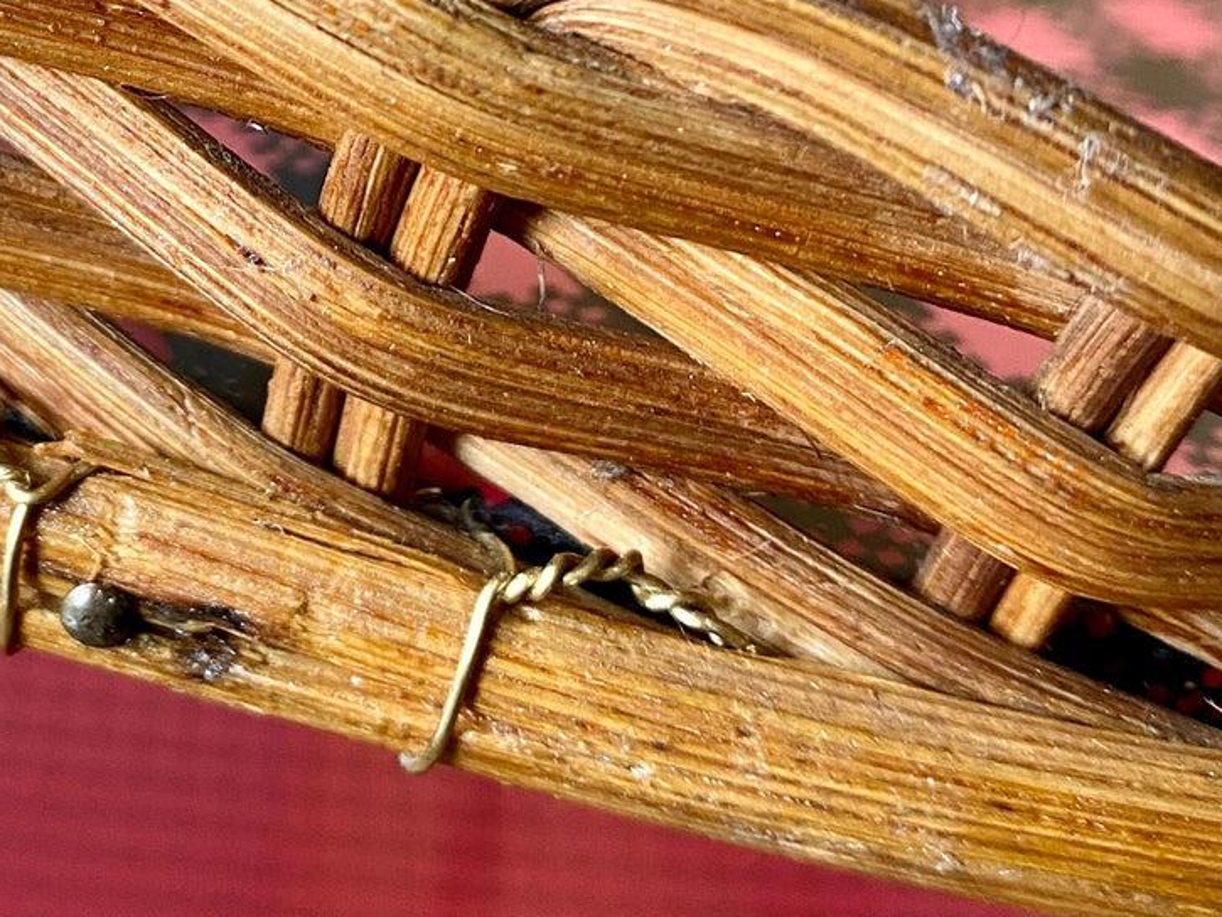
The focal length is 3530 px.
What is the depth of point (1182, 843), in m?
0.161
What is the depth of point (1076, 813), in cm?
16.1
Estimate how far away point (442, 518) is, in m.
0.172
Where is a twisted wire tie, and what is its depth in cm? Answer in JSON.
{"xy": [540, 590], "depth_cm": 16.5}
